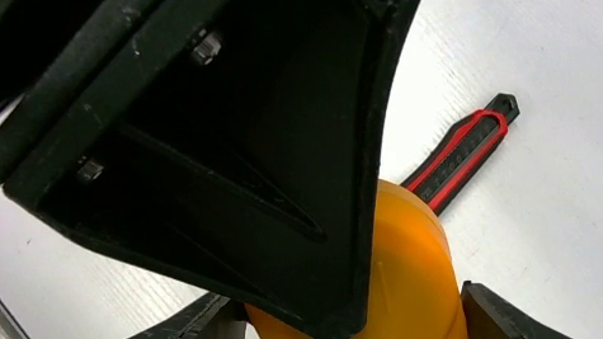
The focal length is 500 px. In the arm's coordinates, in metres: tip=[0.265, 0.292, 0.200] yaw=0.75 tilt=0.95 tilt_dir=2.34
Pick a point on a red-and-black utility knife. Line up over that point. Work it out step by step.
Red-and-black utility knife: at (472, 139)
Where the gripper would land: (351, 292)
Offset right in the picture ≈ 0.074 m
Offset up in the picture ≈ 0.092 m
Picture right, in the arm's axes = (cos(yaw), sin(yaw)) = (cos(0.75), sin(0.75)) = (0.732, 0.682)
Picture up, in the arm's axes = (-sin(yaw), cos(yaw)) = (-0.682, 0.732)
Move = offset right * picture right + offset up * picture up = 0.074 * (0.732, 0.682) + 0.092 * (-0.682, 0.732) = (-0.009, 0.118) m
Goal = tip + move = (0.265, 0.292) + (-0.009, 0.118) = (0.256, 0.410) m
Distance to move = sqrt((-0.009)^2 + 0.118^2) = 0.118 m
Lined up to begin with (within 0.02 m)? 0.118 >= 0.02, so no
